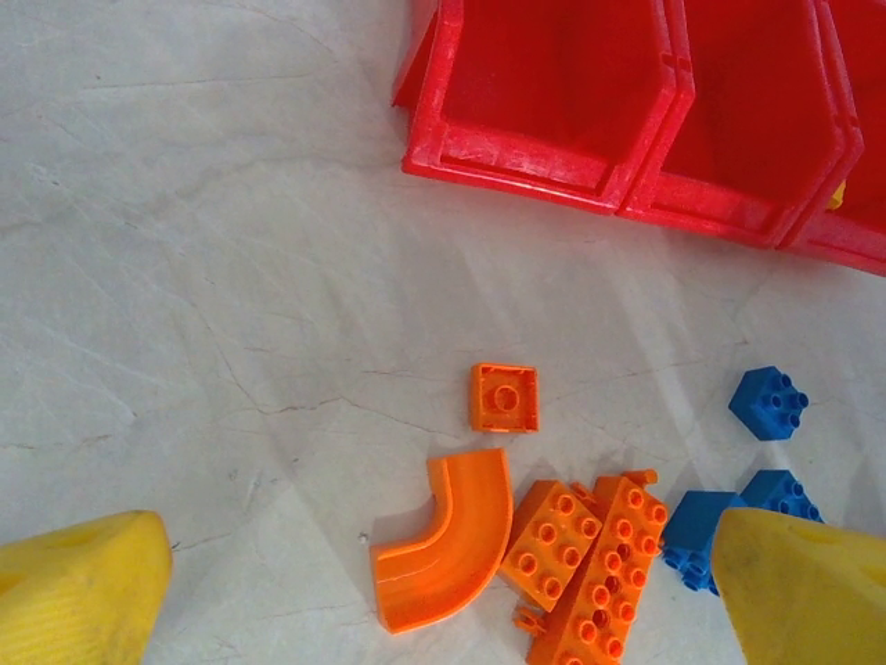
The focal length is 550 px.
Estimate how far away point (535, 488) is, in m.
0.262
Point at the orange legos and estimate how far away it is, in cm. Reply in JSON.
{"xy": [569, 541], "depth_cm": 24.6}
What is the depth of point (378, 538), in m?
0.234
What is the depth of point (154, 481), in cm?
20.8
